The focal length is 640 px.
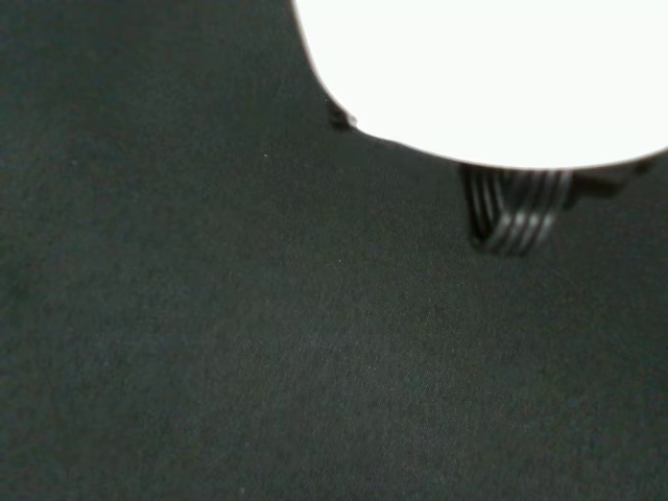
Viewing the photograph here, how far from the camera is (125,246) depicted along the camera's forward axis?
0.231 meters

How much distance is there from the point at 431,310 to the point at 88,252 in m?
0.125

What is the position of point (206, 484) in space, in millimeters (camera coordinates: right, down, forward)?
(-47, 85, 233)

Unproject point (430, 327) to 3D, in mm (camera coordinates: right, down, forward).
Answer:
(32, 26, 220)

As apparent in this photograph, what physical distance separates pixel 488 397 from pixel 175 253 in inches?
4.75

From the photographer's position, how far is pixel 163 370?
0.763ft

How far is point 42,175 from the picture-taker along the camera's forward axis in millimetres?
233

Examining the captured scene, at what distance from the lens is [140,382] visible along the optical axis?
234mm

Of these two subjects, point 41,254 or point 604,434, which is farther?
point 41,254

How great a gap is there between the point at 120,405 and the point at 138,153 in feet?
0.302

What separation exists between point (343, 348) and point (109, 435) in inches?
3.68

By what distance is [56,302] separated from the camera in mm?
236

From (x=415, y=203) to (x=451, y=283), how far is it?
30mm

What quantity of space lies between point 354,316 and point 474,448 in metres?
0.061

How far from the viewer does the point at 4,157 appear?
9.21 inches

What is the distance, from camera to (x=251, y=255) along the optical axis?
8.88 inches

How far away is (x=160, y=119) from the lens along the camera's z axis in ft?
0.742

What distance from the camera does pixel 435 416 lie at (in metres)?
0.221

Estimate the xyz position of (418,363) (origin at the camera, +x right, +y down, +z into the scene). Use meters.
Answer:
(0.028, 0.039, 0.221)
